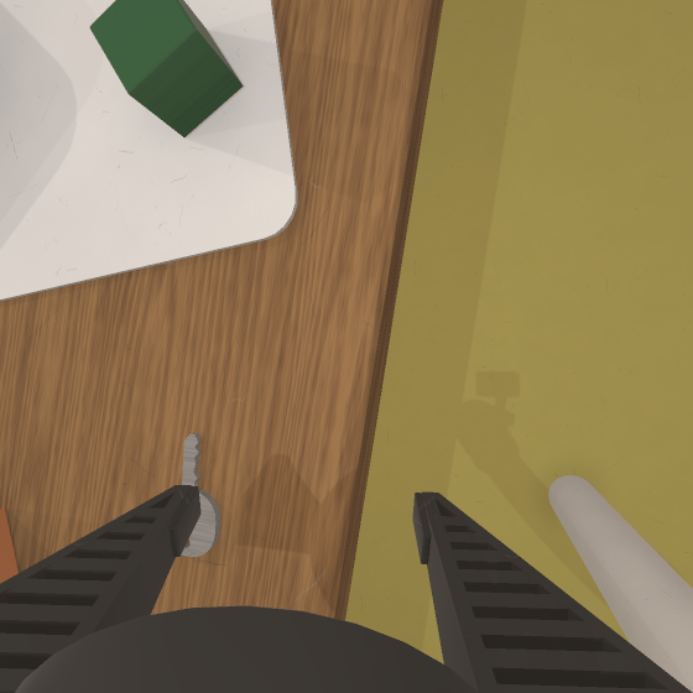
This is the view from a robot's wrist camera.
depth reading for the key at <209, 506> - 0.166 meters
closest to lens, pixel <232, 37> or the cube at <166, 60> - the cube at <166, 60>
farthest of pixel <150, 421> and pixel <650, 505> - pixel <650, 505>
Euclidean the key at <209, 506>–pixel <287, 361> - 0.063 meters
estimated 3D distance, pixel <150, 421> to the cube at <166, 60> - 0.131 meters
pixel <384, 77> range from camera - 0.155 meters
estimated depth of pixel <290, 529> - 0.161 meters
